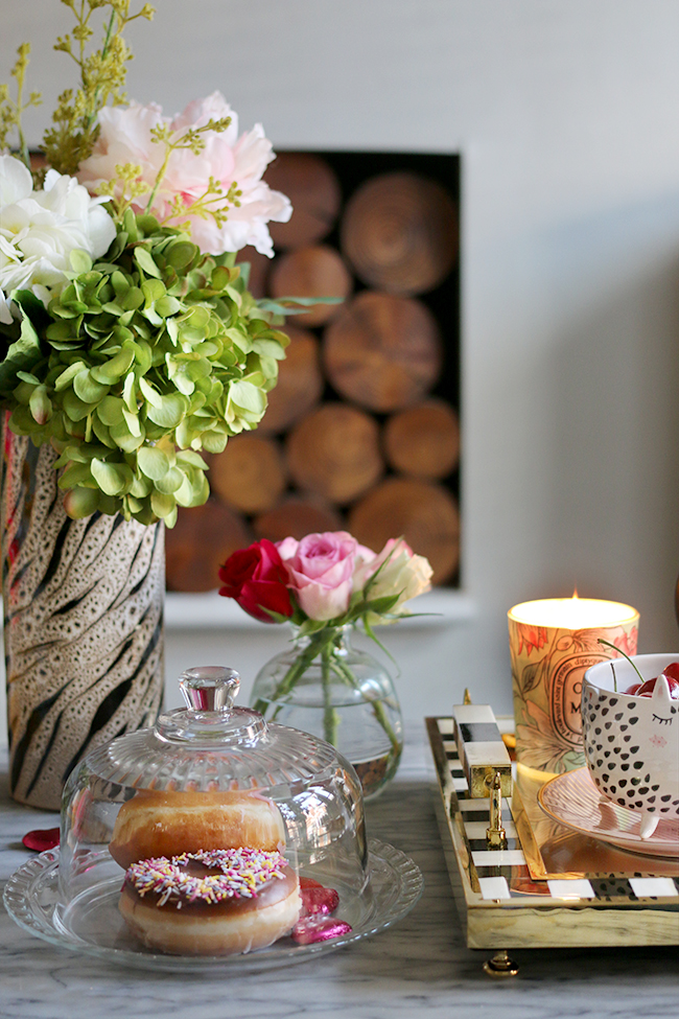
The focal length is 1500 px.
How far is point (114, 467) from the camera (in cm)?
83.5
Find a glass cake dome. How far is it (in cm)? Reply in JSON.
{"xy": [208, 804], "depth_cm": 71.2}
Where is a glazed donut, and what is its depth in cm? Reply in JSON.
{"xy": [210, 901], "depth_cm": 68.5}
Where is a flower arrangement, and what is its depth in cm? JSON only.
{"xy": [326, 604], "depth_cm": 86.4}
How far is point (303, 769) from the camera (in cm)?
75.0
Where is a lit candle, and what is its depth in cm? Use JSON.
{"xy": [560, 672], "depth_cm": 83.3}
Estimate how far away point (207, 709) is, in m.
0.757
